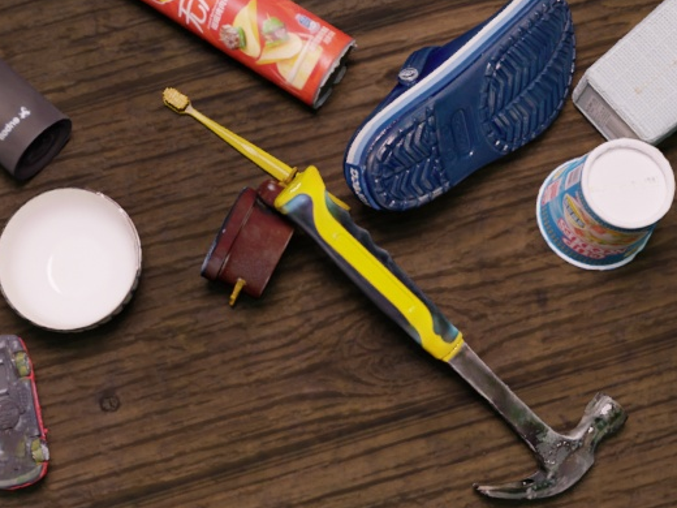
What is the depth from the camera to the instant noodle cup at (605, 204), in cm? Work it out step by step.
Opposite edges: (535, 202), (672, 202)
Physical size across the view ~ 10.9 cm
Size in the image = 672 - 535 = 137 px
Focal length ~ 1190 px
Distance = focal length * physical size / size in the image = 1190 * 10.9 / 137 = 94.7 cm
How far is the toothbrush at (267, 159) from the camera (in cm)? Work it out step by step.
Opposite edges: (164, 89), (347, 211)
Physical size across the view ~ 18.7 cm
Size in the image = sqrt((347 - 164)**2 + (211 - 89)**2) = 220 px
Distance = focal length * physical size / size in the image = 1190 * 18.7 / 220 = 101.2 cm
